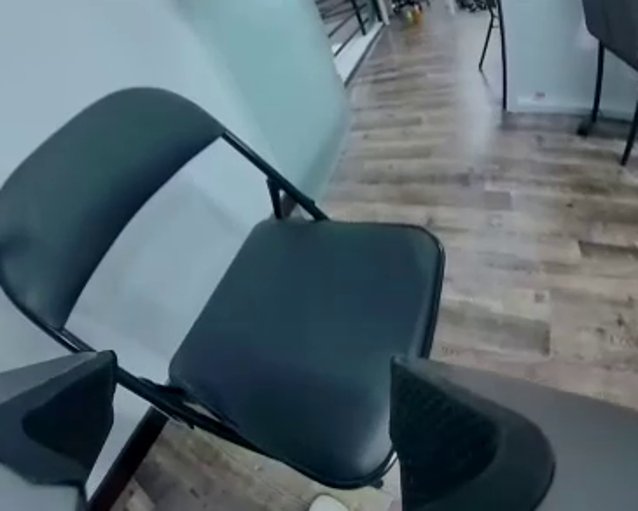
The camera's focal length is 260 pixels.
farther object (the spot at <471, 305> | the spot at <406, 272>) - the spot at <471, 305>
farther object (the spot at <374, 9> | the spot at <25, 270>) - the spot at <374, 9>
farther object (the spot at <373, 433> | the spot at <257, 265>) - the spot at <257, 265>
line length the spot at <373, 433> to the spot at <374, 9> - 4583 millimetres
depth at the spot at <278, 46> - 918 millimetres
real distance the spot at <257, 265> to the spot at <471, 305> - 623 millimetres
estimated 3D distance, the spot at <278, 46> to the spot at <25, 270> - 1175 millimetres
